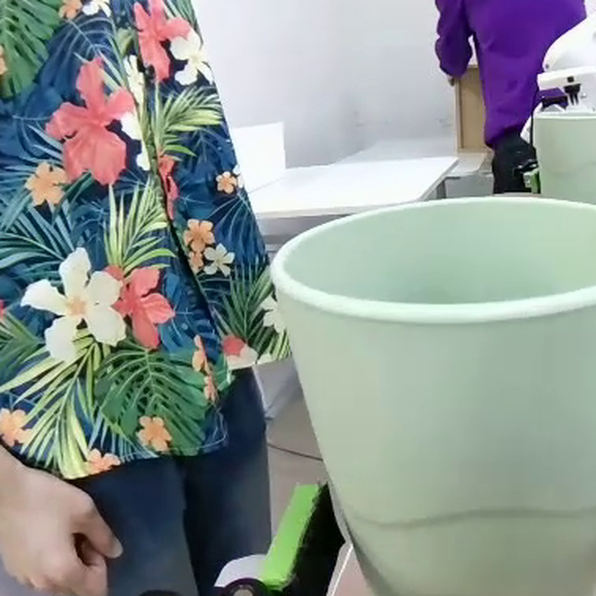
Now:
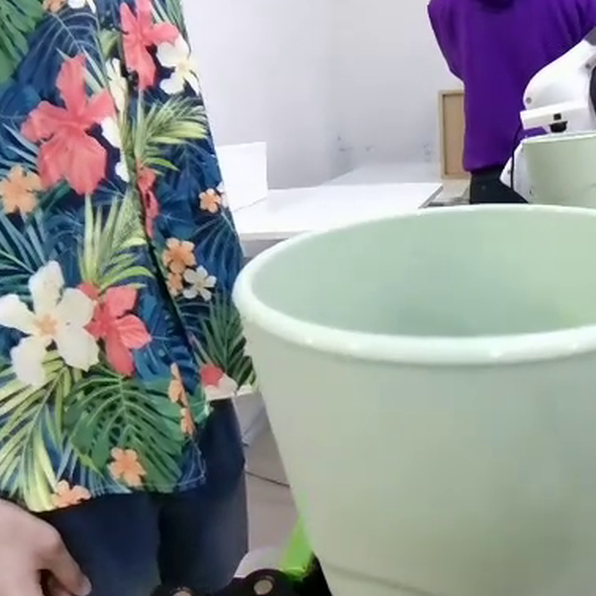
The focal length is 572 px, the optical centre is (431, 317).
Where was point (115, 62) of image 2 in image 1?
[132, 58]
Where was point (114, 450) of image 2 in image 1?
[142, 418]
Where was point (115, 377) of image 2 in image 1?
[142, 351]
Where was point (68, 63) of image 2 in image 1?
[87, 66]
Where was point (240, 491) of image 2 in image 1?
[263, 459]
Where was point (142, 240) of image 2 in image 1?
[164, 223]
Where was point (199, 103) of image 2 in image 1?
[213, 91]
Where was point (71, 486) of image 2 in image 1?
[103, 453]
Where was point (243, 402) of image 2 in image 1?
[268, 371]
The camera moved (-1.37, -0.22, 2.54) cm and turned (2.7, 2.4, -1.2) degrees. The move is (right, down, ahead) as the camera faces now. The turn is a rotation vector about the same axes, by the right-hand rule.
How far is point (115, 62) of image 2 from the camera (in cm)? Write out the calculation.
Same point in image 1: (132, 58)
Lens distortion: too large to triangulate
Depth ≈ 32.8 cm
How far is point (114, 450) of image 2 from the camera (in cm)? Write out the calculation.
Same point in image 1: (142, 418)
Lens distortion: too large to triangulate
Depth ≈ 34.1 cm
